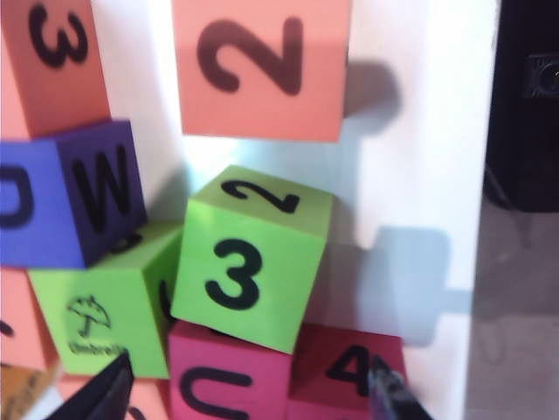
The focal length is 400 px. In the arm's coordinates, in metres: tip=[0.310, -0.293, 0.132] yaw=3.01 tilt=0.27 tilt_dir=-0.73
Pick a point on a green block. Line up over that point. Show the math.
Green block: at (251, 253)
Going straight down, the gripper lands at: (292, 273)
Error right in the image ≈ -0.015 m
Error up in the image ≈ 0.006 m
Image right, in the arm's axes = (cos(yaw), sin(yaw)) = (cos(3.01), sin(3.01)) = (-0.991, 0.131)
Image up, in the arm's axes = (-sin(yaw), cos(yaw)) = (-0.131, -0.991)
Move = error right · image right + error up · image up = -0.015 · (-0.991, 0.131) + 0.006 · (-0.131, -0.991) = (0.014, -0.008) m
Target = tip + move = (0.310, -0.293) + (0.014, -0.008) = (0.324, -0.301) m
Length of the move = √(0.014² + (-0.008)²) = 0.016 m
Lined up before the move (within 0.02 m)? 0.016 < 0.02, so yes
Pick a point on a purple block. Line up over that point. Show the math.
Purple block: at (72, 199)
Going straight down, the gripper lands at: (292, 273)
Error right in the image ≈ -0.082 m
Error up in the image ≈ 0.020 m
Image right, in the arm's axes = (cos(yaw), sin(yaw)) = (cos(3.01), sin(3.01)) = (-0.991, 0.131)
Image up, in the arm's axes = (-sin(yaw), cos(yaw)) = (-0.131, -0.991)
Move = error right · image right + error up · image up = -0.082 · (-0.991, 0.131) + 0.020 · (-0.131, -0.991) = (0.079, -0.031) m
Target = tip + move = (0.310, -0.293) + (0.079, -0.031) = (0.389, -0.324) m
Length of the move = √(0.079² + (-0.031)²) = 0.085 m
Lined up before the move (within 0.02 m)? 0.085 ≥ 0.02, so no
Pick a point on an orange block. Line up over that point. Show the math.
Orange block: at (260, 65)
Going straight down, the gripper lands at: (292, 273)
Error right in the image ≈ -0.011 m
Error up in the image ≈ 0.068 m
Image right, in the arm's axes = (cos(yaw), sin(yaw)) = (cos(3.01), sin(3.01)) = (-0.991, 0.131)
Image up, in the arm's axes = (-sin(yaw), cos(yaw)) = (-0.131, -0.991)
Move = error right · image right + error up · image up = -0.011 · (-0.991, 0.131) + 0.068 · (-0.131, -0.991) = (0.002, -0.069) m
Target = tip + move = (0.310, -0.293) + (0.002, -0.069) = (0.312, -0.362) m
Length of the move = √(0.002² + (-0.069)²) = 0.069 m
Lined up before the move (within 0.02 m)? 0.069 ≥ 0.02, so no
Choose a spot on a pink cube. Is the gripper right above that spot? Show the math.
Pink cube: at (225, 376)
Going straight down, the gripper lands at: (292, 273)
Error right in the image ≈ -0.026 m
Error up in the image ≈ -0.051 m
Image right, in the arm's axes = (cos(yaw), sin(yaw)) = (cos(3.01), sin(3.01)) = (-0.991, 0.131)
Image up, in the arm's axes = (-sin(yaw), cos(yaw)) = (-0.131, -0.991)
Move = error right · image right + error up · image up = -0.026 · (-0.991, 0.131) + (-0.051) · (-0.131, -0.991) = (0.032, 0.047) m
Target = tip + move = (0.310, -0.293) + (0.032, 0.047) = (0.342, -0.246) m
Length of the move = √(0.032² + 0.047²) = 0.057 m
Lined up (within 0.02 m)? 0.057 ≥ 0.02, so no
